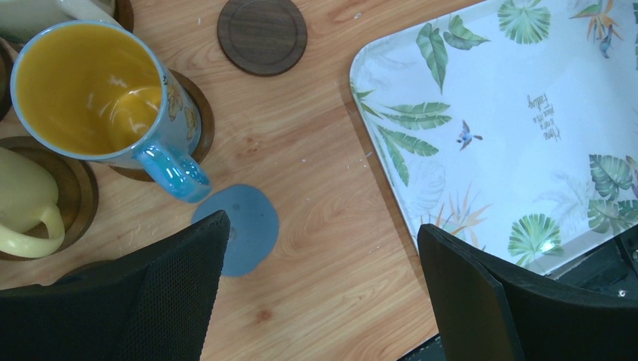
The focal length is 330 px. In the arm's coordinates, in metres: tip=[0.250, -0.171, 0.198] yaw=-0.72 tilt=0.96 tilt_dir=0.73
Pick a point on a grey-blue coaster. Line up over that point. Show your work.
Grey-blue coaster: at (249, 208)
Spot straight below the gripper: (294, 214)
Offset right in the picture ≈ -0.045 m
Offset up in the picture ≈ 0.006 m
Picture right, in the arm's axes = (cos(yaw), sin(yaw)) = (cos(-0.72), sin(-0.72)) = (0.752, -0.659)
Picture up, in the arm's axes = (-sin(yaw), cos(yaw)) = (0.659, 0.752)
Move = offset right · picture right + offset up · picture up = -0.045 · (0.752, -0.659) + 0.006 · (0.659, 0.752) = (-0.030, 0.034) m
Goal = tip + move = (0.250, -0.171) + (-0.030, 0.034) = (0.220, -0.137) m
Distance to move = √((-0.030)² + 0.034²) = 0.045 m
Lined up before moving (within 0.02 m)? 0.045 ≥ 0.02, so no
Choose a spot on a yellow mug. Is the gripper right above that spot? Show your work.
Yellow mug: at (27, 183)
Spot straight below the gripper: (294, 214)
Offset right in the picture ≈ -0.204 m
Offset up in the picture ≈ 0.020 m
Picture right, in the arm's axes = (cos(yaw), sin(yaw)) = (cos(-0.72), sin(-0.72)) = (0.752, -0.659)
Picture up, in the arm's axes = (-sin(yaw), cos(yaw)) = (0.659, 0.752)
Move = offset right · picture right + offset up · picture up = -0.204 · (0.752, -0.659) + 0.020 · (0.659, 0.752) = (-0.140, 0.149) m
Goal = tip + move = (0.250, -0.171) + (-0.140, 0.149) = (0.110, -0.022) m
Distance to move = √((-0.140)² + 0.149²) = 0.204 m
Lined up (within 0.02 m)? 0.204 ≥ 0.02, so no
